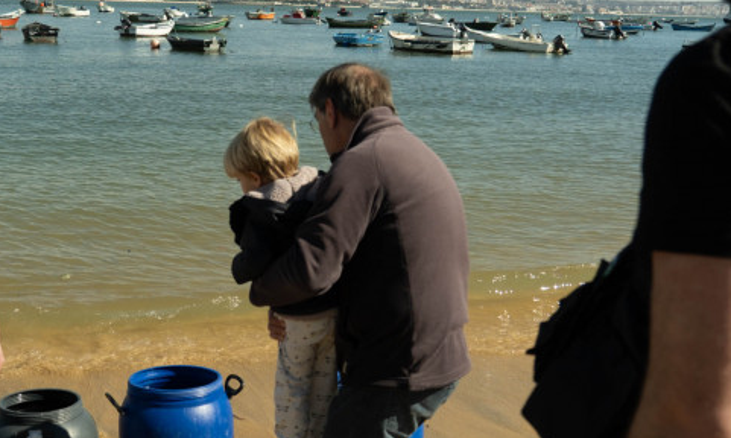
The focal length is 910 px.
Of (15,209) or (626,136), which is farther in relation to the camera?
(626,136)

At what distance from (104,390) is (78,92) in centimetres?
2833

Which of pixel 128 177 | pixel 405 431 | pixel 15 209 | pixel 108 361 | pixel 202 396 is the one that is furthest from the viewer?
pixel 128 177

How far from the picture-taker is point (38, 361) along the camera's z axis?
6.60 m

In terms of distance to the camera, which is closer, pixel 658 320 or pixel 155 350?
pixel 658 320

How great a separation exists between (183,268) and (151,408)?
5.96m

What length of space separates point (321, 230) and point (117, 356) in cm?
416

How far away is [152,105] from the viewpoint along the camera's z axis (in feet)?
94.4

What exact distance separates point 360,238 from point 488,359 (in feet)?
13.0

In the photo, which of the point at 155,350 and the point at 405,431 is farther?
the point at 155,350

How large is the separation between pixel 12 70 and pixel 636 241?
143ft

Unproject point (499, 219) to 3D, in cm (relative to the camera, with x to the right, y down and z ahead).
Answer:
(190, 2, 1355)

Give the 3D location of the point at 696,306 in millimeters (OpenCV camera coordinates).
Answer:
(467, 126, 1370)

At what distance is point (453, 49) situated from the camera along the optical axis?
6372 cm

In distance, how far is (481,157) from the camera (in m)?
20.1

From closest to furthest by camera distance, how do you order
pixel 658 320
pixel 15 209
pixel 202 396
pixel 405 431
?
pixel 658 320 → pixel 405 431 → pixel 202 396 → pixel 15 209

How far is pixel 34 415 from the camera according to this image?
3.92m

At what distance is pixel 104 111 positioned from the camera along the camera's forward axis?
1045 inches

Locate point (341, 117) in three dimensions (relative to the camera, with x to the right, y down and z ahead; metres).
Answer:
(-0.10, -0.39, 3.53)

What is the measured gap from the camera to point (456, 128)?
84.0 feet

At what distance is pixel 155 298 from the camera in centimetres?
864

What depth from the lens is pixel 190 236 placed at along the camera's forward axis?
11550 mm

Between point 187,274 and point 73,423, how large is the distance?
577 centimetres
